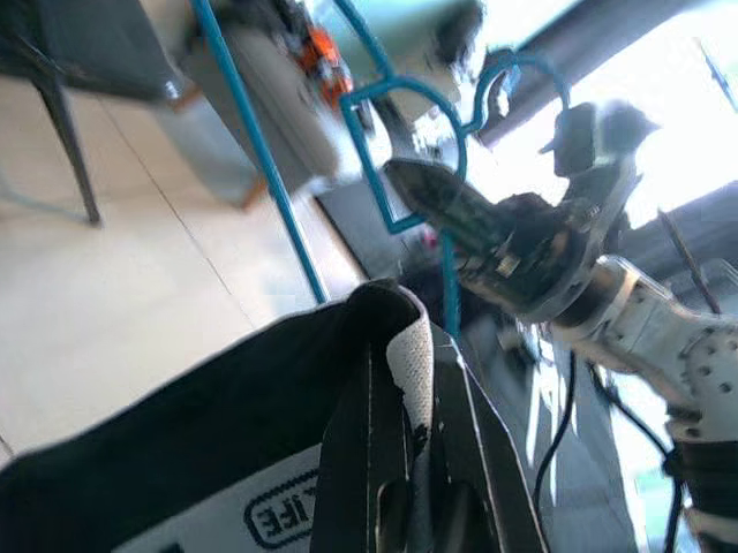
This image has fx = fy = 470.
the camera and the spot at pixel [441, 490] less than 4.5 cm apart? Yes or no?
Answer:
No.
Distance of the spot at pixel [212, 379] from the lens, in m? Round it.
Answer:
Roughly 0.11 m.
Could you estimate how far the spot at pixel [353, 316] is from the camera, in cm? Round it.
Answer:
Roughly 10 cm.
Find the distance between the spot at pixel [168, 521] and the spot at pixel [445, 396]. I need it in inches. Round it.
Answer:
Roughly 4 in.
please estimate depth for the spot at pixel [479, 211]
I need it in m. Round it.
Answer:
Roughly 0.24 m.
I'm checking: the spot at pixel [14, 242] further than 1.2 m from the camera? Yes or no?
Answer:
No.
